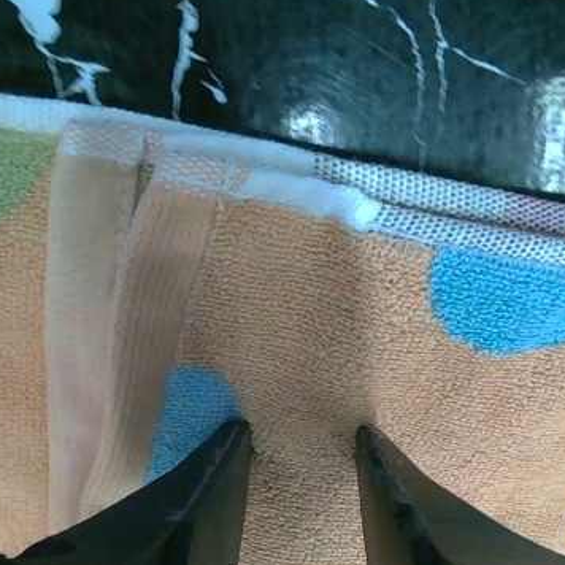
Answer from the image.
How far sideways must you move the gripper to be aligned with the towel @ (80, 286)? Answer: 0.045 meters left
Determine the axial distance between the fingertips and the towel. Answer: 0.012 meters
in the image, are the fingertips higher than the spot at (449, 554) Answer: yes
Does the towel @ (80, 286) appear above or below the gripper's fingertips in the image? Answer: above
